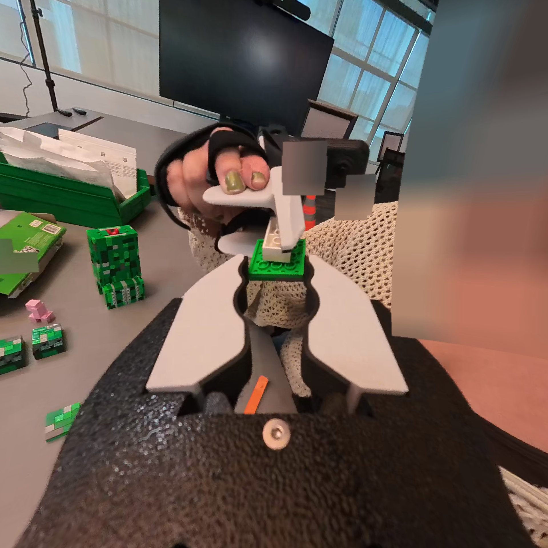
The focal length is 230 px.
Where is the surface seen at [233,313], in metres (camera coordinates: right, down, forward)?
(-0.015, 0.015, 0.086)

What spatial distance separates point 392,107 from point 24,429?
5.879 metres

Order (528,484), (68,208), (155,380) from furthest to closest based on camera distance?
(68,208), (528,484), (155,380)

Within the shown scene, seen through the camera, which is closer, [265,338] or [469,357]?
[469,357]

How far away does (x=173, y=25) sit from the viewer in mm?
2010

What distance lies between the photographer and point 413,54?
3.952 metres

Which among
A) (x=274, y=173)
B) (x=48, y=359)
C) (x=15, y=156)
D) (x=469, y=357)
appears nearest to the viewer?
(x=274, y=173)

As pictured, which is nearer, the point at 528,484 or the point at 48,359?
the point at 528,484

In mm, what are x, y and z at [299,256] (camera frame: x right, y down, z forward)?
(15, -11, 138)

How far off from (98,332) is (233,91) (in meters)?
2.863

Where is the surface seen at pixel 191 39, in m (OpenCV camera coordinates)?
(-0.754, -2.134, 2.098)

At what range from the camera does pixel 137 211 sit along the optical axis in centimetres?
71.7

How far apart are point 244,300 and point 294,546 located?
78mm

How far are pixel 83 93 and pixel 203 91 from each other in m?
1.948

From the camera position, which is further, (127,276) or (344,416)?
(127,276)

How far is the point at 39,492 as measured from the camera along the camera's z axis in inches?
9.31

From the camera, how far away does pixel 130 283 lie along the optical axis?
0.436 m

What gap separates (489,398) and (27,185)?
36.37 inches

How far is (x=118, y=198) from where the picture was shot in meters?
0.642

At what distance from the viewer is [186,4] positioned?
1.968 m

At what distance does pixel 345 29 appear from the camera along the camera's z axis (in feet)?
11.417

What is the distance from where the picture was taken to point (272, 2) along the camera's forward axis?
2102 mm

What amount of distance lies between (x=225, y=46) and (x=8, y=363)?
2980mm
